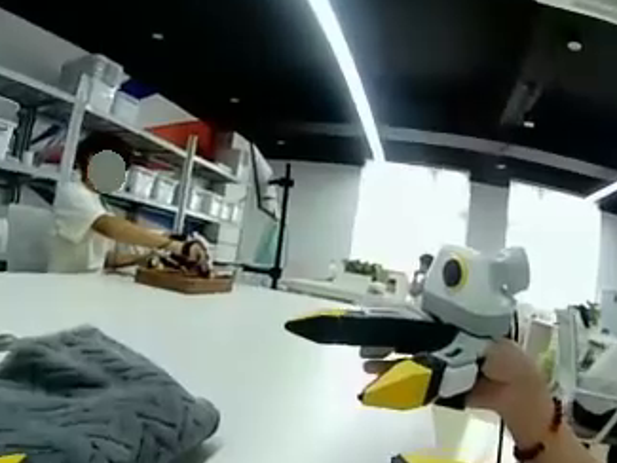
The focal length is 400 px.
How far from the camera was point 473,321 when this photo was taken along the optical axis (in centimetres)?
30.5

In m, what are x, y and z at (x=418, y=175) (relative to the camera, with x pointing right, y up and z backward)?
(1.568, 0.800, -5.501)

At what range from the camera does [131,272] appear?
153.1 cm

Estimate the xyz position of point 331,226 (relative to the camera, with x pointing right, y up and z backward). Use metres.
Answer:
(0.309, 0.067, -5.434)

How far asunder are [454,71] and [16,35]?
12.483 ft

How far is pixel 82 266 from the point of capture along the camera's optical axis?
4.583ft

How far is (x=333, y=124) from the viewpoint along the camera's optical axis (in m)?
5.106

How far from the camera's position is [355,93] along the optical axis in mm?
3651

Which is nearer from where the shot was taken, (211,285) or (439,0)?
(211,285)

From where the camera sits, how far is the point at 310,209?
552.1 cm

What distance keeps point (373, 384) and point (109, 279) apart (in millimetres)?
1224

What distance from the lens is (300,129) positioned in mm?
5178

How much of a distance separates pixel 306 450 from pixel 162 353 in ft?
0.986

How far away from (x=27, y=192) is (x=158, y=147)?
4.186 ft

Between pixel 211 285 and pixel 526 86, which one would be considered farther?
pixel 526 86

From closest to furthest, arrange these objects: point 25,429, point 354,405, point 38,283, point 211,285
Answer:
point 25,429, point 354,405, point 38,283, point 211,285

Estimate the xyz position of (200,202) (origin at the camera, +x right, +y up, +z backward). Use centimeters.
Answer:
(-112.2, 32.0, -411.6)

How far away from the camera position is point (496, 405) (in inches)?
12.41

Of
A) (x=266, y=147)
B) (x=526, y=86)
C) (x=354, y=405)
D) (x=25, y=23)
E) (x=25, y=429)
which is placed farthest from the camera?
(x=266, y=147)

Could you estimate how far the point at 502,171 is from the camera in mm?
5414

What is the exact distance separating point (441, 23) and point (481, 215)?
10.542 feet

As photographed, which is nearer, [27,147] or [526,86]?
[27,147]

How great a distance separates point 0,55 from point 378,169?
4.674m
